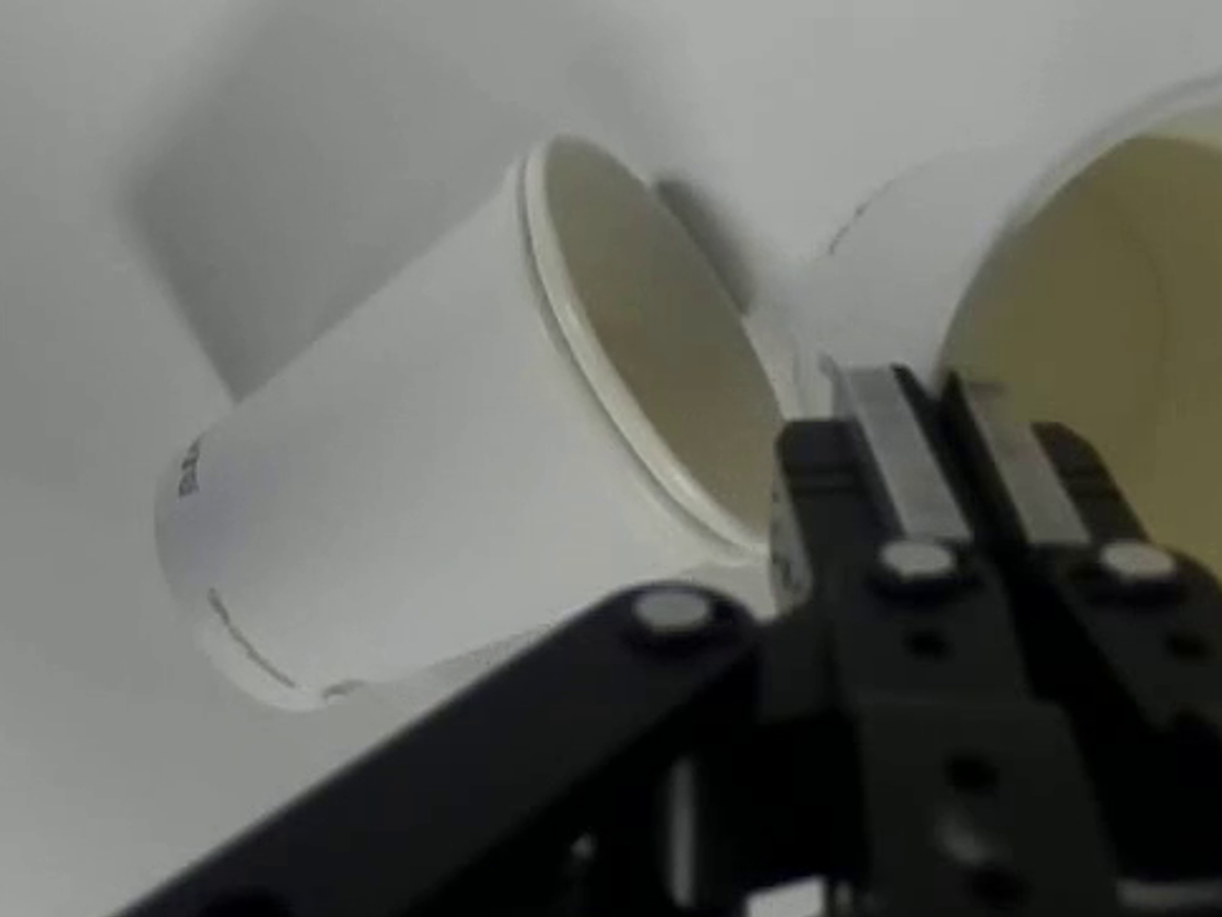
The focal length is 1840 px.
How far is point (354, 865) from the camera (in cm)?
9.5
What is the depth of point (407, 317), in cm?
27.1
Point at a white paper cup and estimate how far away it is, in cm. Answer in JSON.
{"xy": [493, 461], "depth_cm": 25.9}
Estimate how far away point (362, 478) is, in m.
0.271
